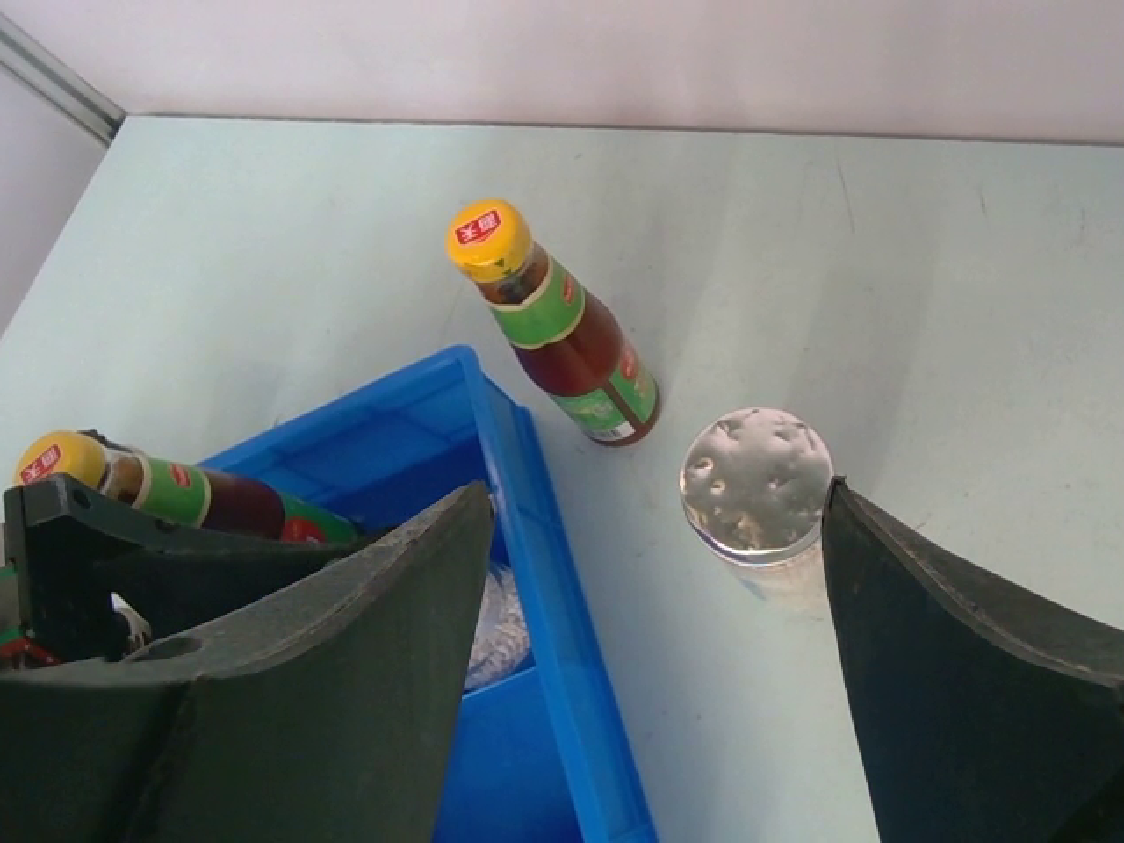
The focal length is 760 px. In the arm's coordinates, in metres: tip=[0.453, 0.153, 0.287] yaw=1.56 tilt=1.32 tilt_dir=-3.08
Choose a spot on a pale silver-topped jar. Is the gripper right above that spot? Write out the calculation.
Pale silver-topped jar: pixel (756, 469)
Spot straight below the gripper: (795, 660)
Offset right in the picture ≈ 0.004 m
Offset up in the picture ≈ 0.051 m
Picture right, in the arm's axes = (cos(yaw), sin(yaw)) = (cos(1.56), sin(1.56)) = (0.011, 1.000)
Picture up, in the arm's axes = (-sin(yaw), cos(yaw)) = (-1.000, 0.011)
Move = offset right × picture right + offset up × picture up = 0.004 × (0.011, 1.000) + 0.051 × (-1.000, 0.011) = (-0.051, 0.005) m
New position = tip + move = (0.453, 0.153) + (-0.051, 0.005) = (0.402, 0.158) m
Distance to move = √((-0.051)² + 0.005²) = 0.051 m
Lined up (within 0.02 m)? 0.051 ≥ 0.02, so no
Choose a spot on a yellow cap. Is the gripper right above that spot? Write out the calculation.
Yellow cap: pixel (487, 241)
Spot straight below the gripper: (795, 660)
Offset right in the picture ≈ -0.089 m
Offset up in the picture ≈ 0.138 m
Picture right, in the arm's axes = (cos(yaw), sin(yaw)) = (cos(1.56), sin(1.56)) = (0.011, 1.000)
Picture up, in the arm's axes = (-sin(yaw), cos(yaw)) = (-1.000, 0.011)
Move = offset right × picture right + offset up × picture up = -0.089 × (0.011, 1.000) + 0.138 × (-1.000, 0.011) = (-0.139, -0.087) m
New position = tip + move = (0.453, 0.153) + (-0.139, -0.087) = (0.314, 0.066) m
Distance to move = √((-0.139)² + (-0.087)²) = 0.164 m
Lined up (within 0.02 m)? 0.164 ≥ 0.02, so no
